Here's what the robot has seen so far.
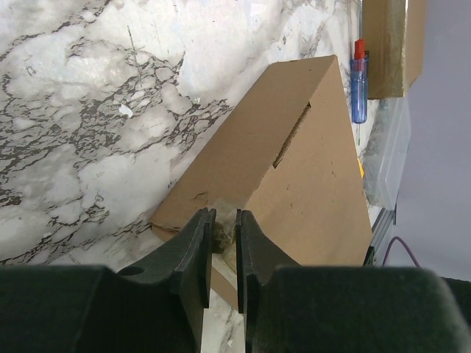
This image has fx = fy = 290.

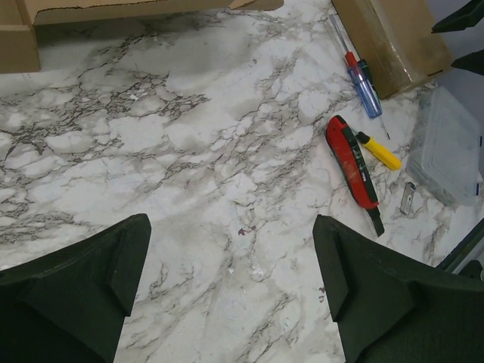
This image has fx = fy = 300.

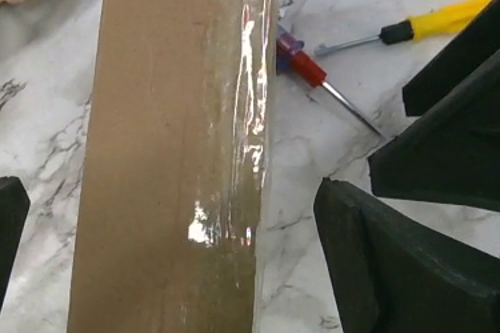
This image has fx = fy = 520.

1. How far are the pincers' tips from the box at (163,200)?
roughly 0.024m
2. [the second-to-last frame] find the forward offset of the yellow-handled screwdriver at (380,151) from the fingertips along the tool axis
roughly 0.271m
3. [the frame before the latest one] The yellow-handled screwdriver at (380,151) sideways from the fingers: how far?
0.229m to the right
